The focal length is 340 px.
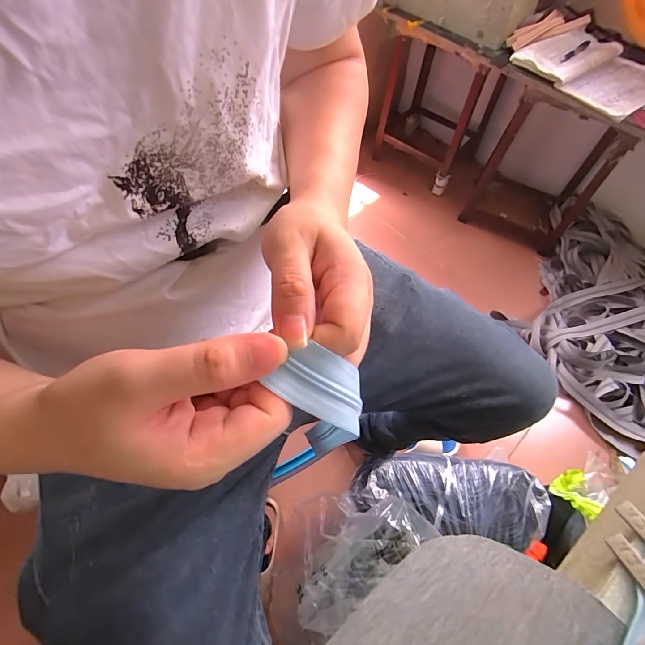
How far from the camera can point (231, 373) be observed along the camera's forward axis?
15.2cm

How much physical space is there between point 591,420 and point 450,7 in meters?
1.135

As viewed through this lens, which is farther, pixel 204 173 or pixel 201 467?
pixel 204 173

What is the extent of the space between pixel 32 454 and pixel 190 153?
7.37 inches

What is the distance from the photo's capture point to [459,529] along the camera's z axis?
0.722 meters

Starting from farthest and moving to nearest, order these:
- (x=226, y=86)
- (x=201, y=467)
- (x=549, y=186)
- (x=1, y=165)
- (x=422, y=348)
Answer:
(x=549, y=186) > (x=422, y=348) > (x=226, y=86) > (x=1, y=165) > (x=201, y=467)

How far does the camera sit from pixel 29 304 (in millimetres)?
272

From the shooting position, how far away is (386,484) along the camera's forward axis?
75.1 centimetres

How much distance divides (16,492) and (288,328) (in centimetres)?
81.6

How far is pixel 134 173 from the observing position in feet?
0.718

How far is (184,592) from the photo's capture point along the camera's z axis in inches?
11.86

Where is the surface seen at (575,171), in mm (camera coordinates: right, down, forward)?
(852, -509, 1081)

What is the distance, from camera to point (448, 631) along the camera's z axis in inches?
6.40

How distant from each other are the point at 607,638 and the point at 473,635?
0.190 ft

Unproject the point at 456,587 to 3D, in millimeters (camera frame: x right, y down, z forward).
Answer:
(71, 139, 178)

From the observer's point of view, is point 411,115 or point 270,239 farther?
point 411,115

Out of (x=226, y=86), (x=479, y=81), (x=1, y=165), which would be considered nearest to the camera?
(x=1, y=165)

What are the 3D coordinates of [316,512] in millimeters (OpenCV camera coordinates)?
(-9, 324, 584)

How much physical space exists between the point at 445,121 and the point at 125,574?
1.397m

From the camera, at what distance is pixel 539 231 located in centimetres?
115.1

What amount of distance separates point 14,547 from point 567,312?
1564 millimetres

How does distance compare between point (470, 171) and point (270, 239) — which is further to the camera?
point (470, 171)

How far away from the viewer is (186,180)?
0.226m
